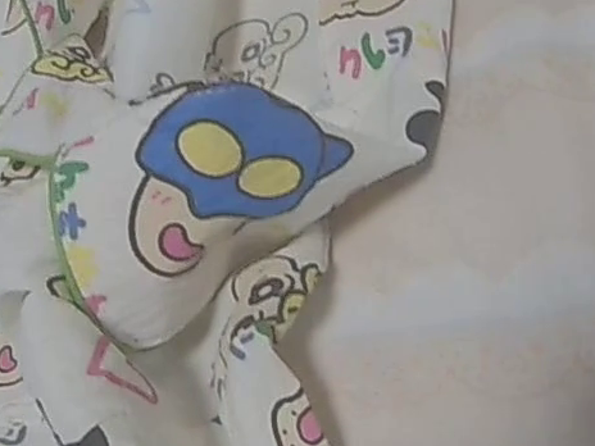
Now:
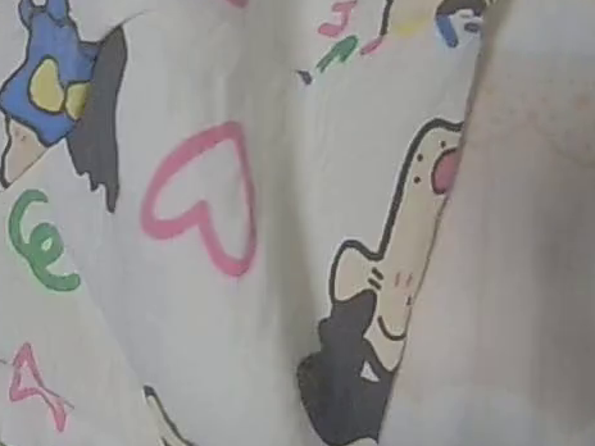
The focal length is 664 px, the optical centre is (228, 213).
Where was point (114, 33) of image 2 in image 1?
moved
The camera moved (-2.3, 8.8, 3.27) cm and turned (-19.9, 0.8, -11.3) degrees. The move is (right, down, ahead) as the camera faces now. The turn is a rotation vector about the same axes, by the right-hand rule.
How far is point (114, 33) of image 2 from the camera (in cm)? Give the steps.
Same point in image 1: it moved, so can't triangulate
Depth: about 10.6 cm
